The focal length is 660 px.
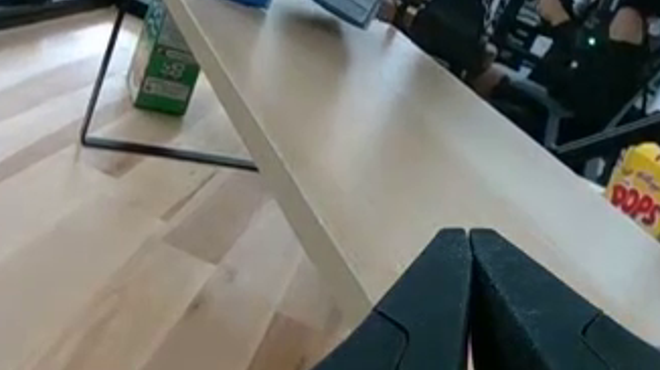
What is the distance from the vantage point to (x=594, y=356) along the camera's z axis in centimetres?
6.3

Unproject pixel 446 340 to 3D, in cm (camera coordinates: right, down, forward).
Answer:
(1.2, 1.6, 6.7)

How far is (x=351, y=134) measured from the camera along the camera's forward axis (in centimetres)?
28.0

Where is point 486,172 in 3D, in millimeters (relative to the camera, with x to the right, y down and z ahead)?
(74, -6, 302)

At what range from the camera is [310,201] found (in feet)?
0.70

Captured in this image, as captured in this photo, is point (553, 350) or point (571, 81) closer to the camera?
point (553, 350)

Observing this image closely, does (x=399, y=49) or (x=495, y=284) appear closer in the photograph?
(x=495, y=284)

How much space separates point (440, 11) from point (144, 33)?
0.29 m

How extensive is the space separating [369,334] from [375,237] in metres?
0.14

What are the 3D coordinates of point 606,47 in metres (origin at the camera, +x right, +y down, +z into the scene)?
(0.724, -0.360, 1.622)

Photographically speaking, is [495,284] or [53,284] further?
[53,284]

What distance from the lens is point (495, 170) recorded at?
0.31m

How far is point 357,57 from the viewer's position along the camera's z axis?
0.39m

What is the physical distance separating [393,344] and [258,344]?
31.4cm

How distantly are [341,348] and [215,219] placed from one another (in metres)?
0.40

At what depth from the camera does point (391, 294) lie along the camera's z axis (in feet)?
0.27

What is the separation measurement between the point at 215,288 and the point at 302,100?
6.03 inches

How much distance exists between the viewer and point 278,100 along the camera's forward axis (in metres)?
0.28

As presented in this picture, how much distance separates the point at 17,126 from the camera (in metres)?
0.47

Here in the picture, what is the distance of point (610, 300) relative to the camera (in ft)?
0.76

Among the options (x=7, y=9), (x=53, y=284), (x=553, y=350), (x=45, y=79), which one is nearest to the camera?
(x=553, y=350)

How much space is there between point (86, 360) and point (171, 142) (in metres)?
0.23

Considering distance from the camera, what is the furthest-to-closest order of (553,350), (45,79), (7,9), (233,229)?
(7,9) → (45,79) → (233,229) → (553,350)
